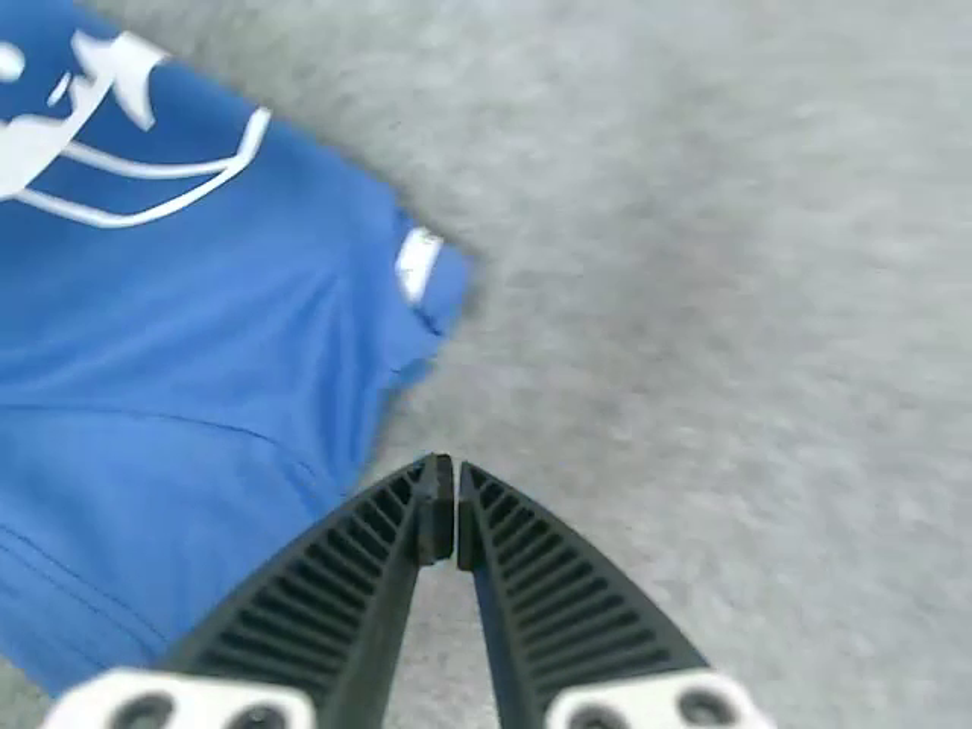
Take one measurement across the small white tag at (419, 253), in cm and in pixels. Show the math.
Actual size ≈ 2.7 cm
Edges: (405, 290), (428, 231)
Apparent size = √((428 - 405)² + (290 - 231)²) = 63 px
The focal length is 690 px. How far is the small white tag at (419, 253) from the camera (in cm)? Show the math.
Depth = focal length · actual size / apparent size = 690 · 2.7 / 63 = 29.6 cm
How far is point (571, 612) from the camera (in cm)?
9.2
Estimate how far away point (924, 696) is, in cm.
38.6
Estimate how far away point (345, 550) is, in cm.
10.6
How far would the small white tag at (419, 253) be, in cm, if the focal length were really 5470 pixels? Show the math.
Depth = focal length · actual size / apparent size = 5470 · 2.7 / 63 = 234.4 cm
